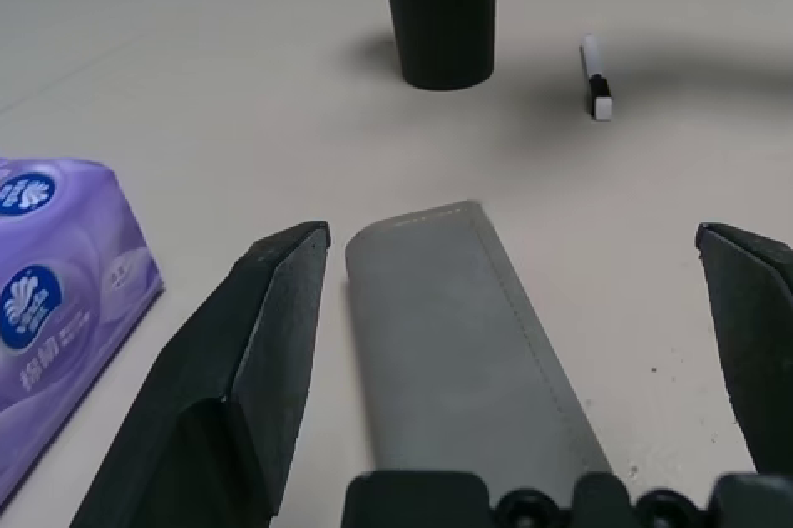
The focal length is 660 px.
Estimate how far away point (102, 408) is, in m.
0.219
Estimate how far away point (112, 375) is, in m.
0.231
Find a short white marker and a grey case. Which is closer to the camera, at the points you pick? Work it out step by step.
Short white marker: pixel (598, 96), depth: about 36.8 cm
Grey case: pixel (469, 391), depth: about 18.3 cm
Comparison: 18.3 < 36.8
Closer to the camera: grey case
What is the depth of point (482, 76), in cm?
41.9
